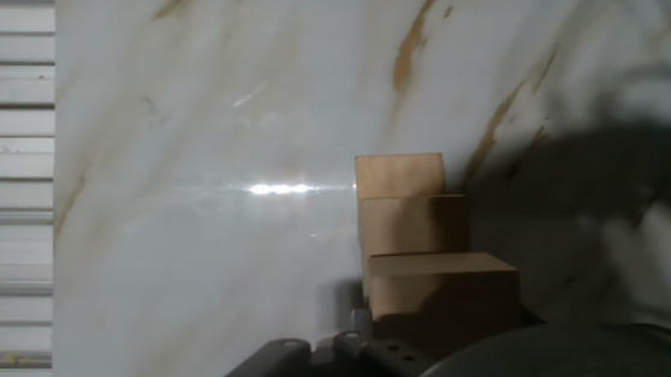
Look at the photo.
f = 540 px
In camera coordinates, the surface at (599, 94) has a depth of 34 cm.
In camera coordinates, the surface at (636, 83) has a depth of 34 cm.
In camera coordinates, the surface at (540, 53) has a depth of 34 cm.
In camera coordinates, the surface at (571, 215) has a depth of 34 cm.
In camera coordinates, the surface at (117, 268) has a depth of 34 cm.
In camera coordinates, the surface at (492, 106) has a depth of 34 cm.
